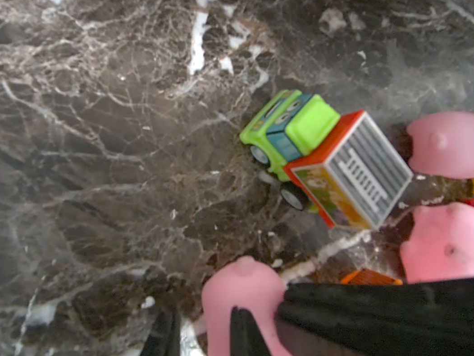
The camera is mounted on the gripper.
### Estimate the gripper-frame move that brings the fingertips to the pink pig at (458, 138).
Move the gripper 11.4 cm right, 3.0 cm up and 6.2 cm forward.

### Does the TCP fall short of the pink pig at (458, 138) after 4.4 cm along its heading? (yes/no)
yes

